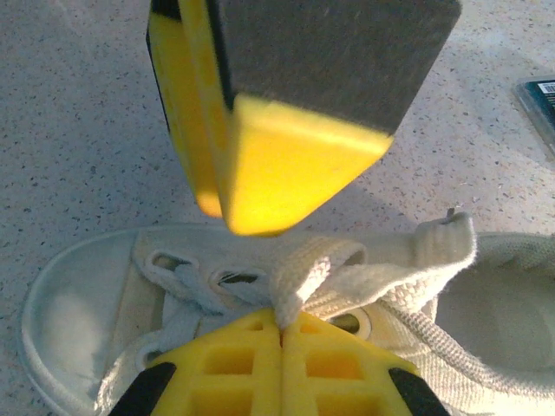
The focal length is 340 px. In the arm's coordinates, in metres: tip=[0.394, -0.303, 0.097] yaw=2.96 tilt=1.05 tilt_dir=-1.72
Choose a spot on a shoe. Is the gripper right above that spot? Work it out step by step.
Shoe: at (78, 303)
Spot straight below the gripper: (282, 331)
Offset right in the image ≈ -0.080 m
Offset up in the image ≈ 0.016 m
Image right, in the arm's axes = (cos(yaw), sin(yaw)) = (cos(2.96), sin(2.96)) = (-0.984, 0.181)
Image up, in the arm's axes = (-sin(yaw), cos(yaw)) = (-0.181, -0.984)
Move = offset right * image right + offset up * image up = -0.080 * (-0.984, 0.181) + 0.016 * (-0.181, -0.984) = (0.076, -0.030) m
Target = tip + move = (0.394, -0.303) + (0.076, -0.030) = (0.470, -0.333) m
Distance to move = sqrt(0.076^2 + (-0.030)^2) = 0.082 m
Lined up (within 0.02 m)? 0.082 >= 0.02, so no
